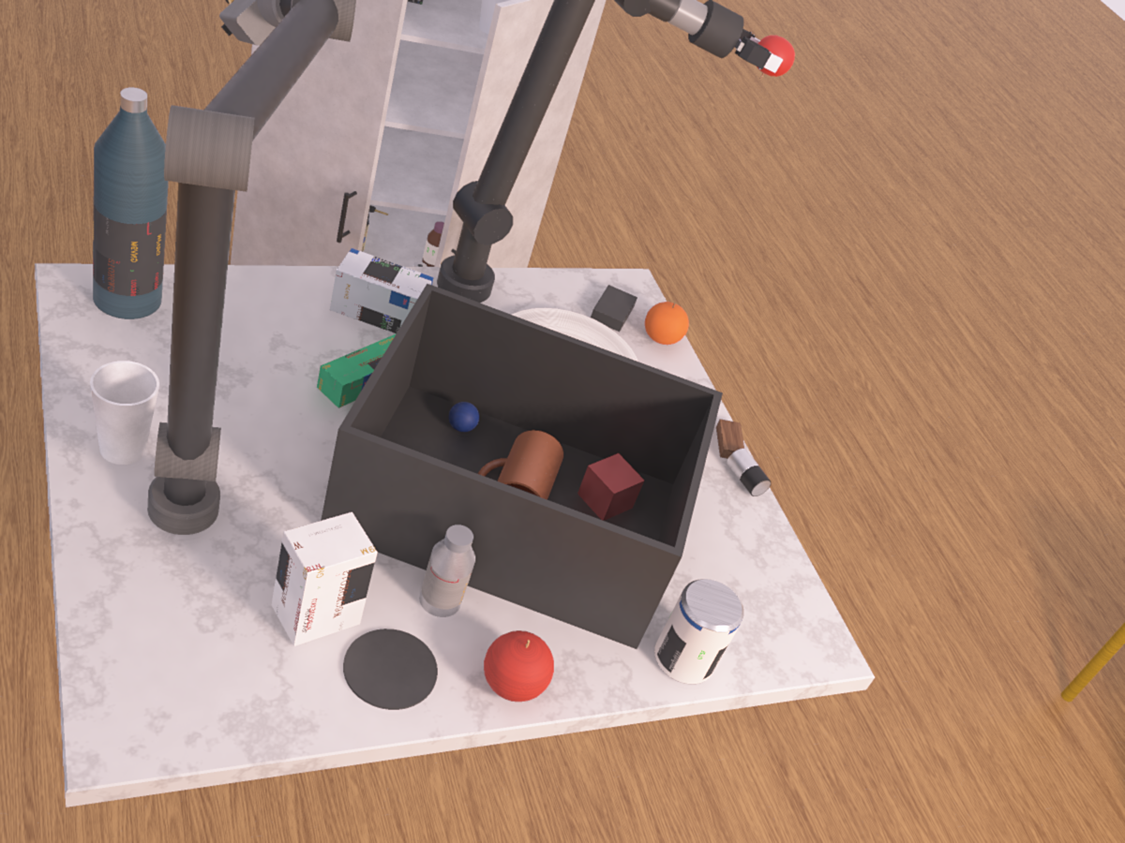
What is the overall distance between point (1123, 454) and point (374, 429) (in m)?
2.695

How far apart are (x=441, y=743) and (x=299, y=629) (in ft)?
0.634

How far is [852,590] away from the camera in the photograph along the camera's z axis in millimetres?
2900

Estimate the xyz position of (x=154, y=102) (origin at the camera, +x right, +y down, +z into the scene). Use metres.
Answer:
(-1.156, -0.904, 3.597)

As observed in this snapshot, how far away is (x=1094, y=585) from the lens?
3.126 meters

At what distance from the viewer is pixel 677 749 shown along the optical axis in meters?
2.463

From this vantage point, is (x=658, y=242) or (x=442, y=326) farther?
(x=658, y=242)

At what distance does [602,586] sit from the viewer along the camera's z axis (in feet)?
4.723

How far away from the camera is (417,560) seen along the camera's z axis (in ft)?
4.886

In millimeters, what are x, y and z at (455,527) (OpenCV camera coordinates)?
(-118, 117, 1400)

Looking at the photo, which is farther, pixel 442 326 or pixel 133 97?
pixel 442 326

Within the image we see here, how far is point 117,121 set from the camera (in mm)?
1508

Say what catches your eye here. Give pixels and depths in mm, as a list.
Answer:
- ball (463, 417): 1650 mm
- box (376, 290): 1750 mm

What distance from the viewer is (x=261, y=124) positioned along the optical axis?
3.603 ft

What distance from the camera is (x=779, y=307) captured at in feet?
11.988

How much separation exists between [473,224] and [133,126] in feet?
1.566

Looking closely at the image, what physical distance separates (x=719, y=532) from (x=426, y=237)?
5.378ft

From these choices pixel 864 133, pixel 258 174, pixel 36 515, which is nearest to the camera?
pixel 36 515
